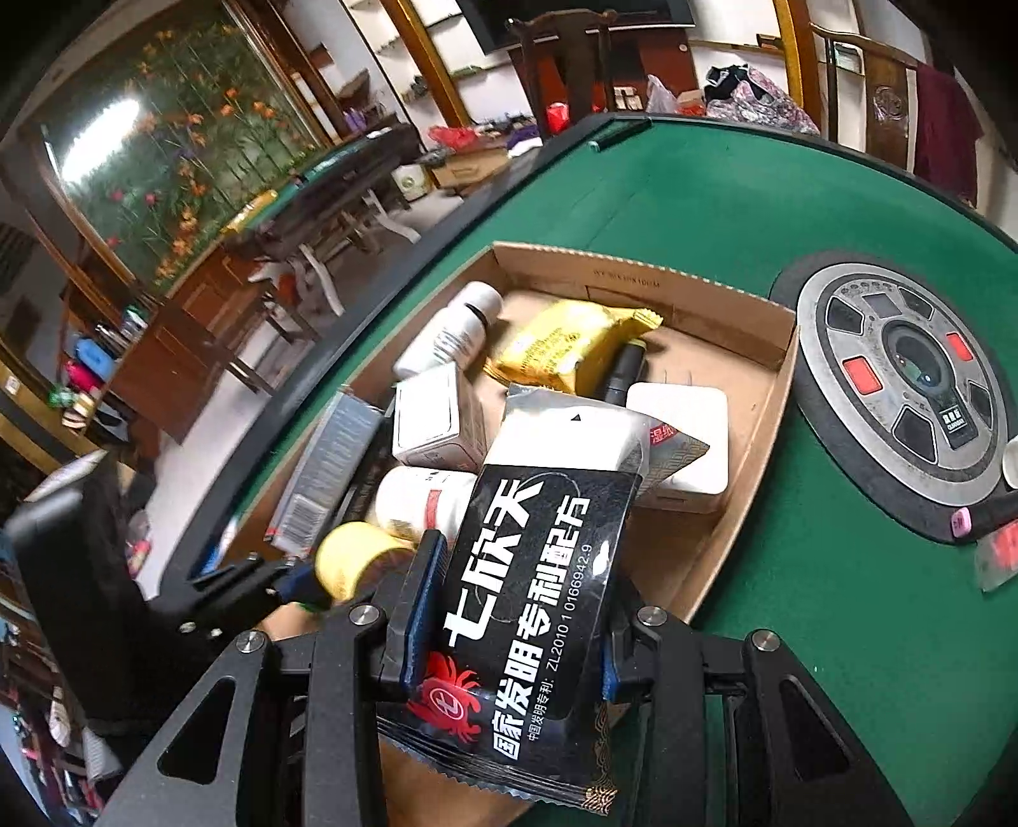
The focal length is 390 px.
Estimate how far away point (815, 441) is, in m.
0.14
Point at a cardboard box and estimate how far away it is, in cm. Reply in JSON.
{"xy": [439, 417], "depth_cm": 16.8}
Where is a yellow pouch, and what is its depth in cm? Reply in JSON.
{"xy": [567, 348], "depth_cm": 17.5}
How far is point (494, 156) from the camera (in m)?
1.85
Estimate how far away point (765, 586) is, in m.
0.12
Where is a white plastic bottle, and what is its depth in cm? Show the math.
Location: (453, 334)
Opposite edges: (429, 319), (475, 357)
Span in pixels = √((475 - 429)² + (357 - 319)²) = 60 px
Real span ≈ 3.5 cm
Distance = focal length × real span / span in pixels = 390 × 3.5 / 60 = 22.8 cm
